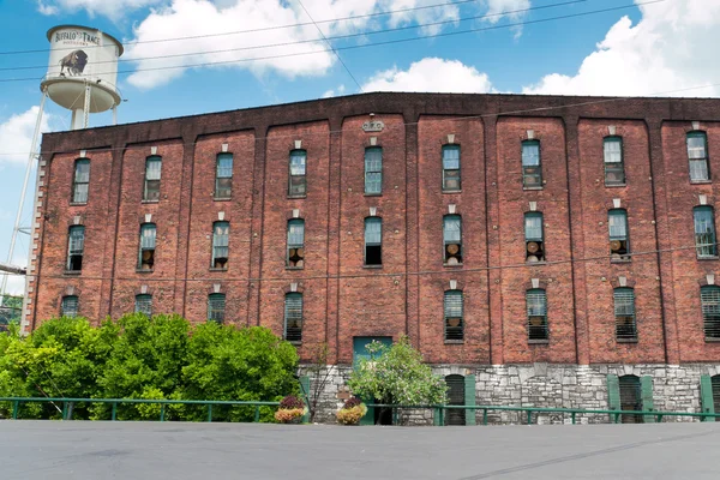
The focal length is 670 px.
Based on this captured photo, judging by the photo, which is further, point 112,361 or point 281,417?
point 112,361

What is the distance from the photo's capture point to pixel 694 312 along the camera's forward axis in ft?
90.6

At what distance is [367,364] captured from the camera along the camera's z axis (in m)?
25.8

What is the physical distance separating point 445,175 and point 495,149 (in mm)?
2419

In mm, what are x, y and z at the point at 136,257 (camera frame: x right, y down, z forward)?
(-10681, 830, 31875)

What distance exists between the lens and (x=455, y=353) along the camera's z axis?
27781 millimetres

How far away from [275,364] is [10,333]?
1340 centimetres

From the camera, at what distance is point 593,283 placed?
2800cm

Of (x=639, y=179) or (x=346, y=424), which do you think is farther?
(x=639, y=179)

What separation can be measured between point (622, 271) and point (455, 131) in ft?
30.5

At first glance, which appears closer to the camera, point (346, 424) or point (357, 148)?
point (346, 424)

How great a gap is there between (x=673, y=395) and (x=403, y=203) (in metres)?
13.5

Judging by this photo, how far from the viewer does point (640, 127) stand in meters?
29.3

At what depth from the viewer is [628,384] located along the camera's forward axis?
2712 centimetres

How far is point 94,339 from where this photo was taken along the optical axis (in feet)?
89.4

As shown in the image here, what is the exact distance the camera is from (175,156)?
3241 centimetres

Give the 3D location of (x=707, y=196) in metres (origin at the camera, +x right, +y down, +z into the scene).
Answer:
(14.87, -1.87, 28.58)

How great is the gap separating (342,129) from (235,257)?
760 centimetres

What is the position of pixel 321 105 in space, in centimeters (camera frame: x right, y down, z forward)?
(-178, -617, 3050)

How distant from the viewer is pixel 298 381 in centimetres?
2736

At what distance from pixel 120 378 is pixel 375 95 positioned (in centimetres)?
1595
